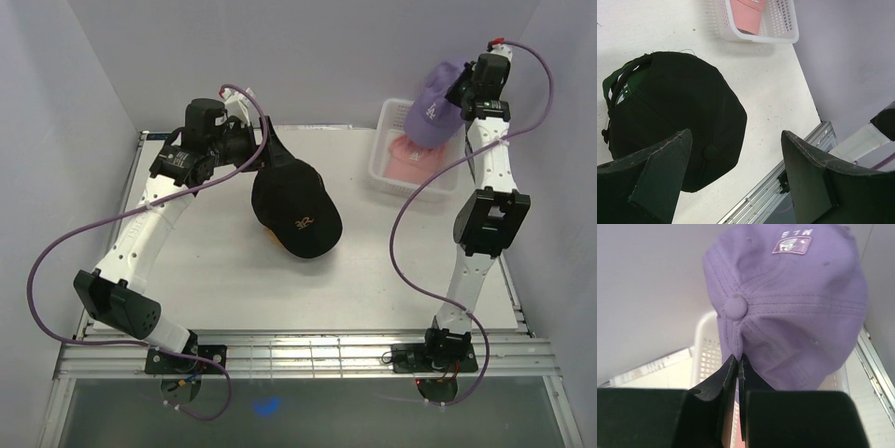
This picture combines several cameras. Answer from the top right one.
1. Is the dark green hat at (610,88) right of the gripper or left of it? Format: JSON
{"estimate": "left"}
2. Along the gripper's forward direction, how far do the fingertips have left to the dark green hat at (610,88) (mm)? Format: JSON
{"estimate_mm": 93}
